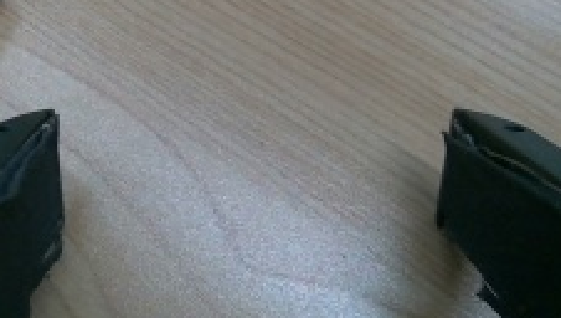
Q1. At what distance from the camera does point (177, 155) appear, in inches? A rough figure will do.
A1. 4 inches

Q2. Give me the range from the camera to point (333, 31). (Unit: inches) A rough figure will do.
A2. 5 inches

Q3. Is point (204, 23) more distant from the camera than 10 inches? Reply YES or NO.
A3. NO

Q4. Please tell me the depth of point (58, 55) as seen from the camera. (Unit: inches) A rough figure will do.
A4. 4 inches

